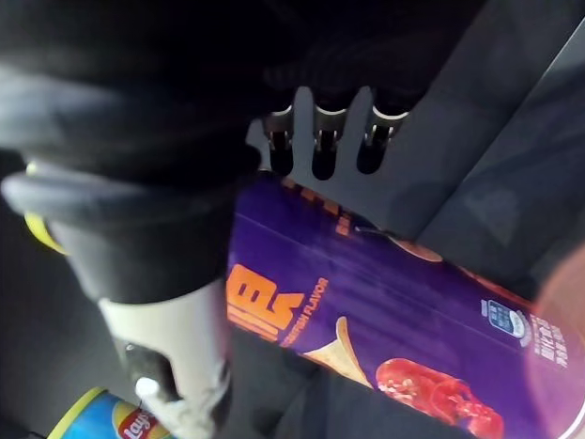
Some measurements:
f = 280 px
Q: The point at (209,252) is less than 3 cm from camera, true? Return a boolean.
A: False
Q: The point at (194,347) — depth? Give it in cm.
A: Roughly 6.5 cm.
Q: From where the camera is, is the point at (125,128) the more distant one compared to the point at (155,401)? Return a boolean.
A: False
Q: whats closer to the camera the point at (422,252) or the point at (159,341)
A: The point at (159,341).
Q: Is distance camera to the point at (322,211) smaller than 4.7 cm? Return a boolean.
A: False
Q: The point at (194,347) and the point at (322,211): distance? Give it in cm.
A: Roughly 7.0 cm.
